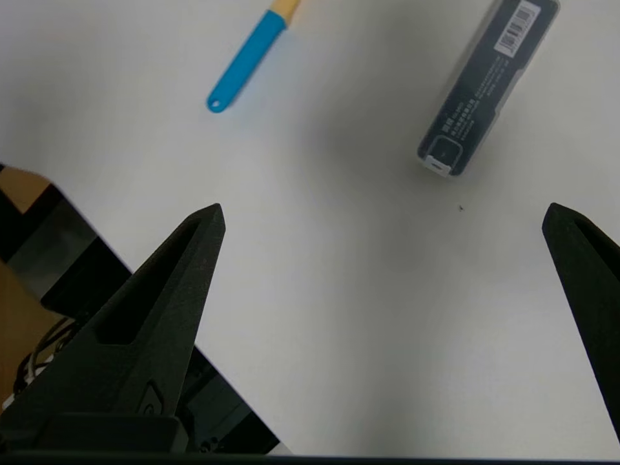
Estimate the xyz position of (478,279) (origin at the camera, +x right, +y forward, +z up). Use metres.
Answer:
(0.110, 0.262, -0.030)

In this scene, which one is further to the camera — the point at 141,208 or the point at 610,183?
the point at 141,208

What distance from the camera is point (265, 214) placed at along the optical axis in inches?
11.56

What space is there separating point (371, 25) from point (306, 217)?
5.38 inches

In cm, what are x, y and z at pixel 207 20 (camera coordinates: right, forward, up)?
(-7.1, 30.2, 15.0)

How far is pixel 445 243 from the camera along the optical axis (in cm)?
26.7

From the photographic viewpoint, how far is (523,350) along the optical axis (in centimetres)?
25.6

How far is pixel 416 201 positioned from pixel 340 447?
0.174 m

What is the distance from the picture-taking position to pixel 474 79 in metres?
0.250

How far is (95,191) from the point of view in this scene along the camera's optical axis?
32.0 cm

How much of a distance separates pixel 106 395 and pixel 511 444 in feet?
0.895

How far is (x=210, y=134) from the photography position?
0.991ft

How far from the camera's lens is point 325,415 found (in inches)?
11.16

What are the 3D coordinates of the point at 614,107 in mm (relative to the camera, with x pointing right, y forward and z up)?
(192, 247, 79)

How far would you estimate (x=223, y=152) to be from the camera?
30.0cm

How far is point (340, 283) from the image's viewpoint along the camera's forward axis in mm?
282

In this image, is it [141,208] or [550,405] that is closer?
[550,405]

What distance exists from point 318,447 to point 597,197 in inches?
9.70

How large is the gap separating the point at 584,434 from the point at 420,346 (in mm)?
115

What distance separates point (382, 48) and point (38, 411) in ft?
0.904

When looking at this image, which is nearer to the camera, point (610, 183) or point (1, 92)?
point (610, 183)
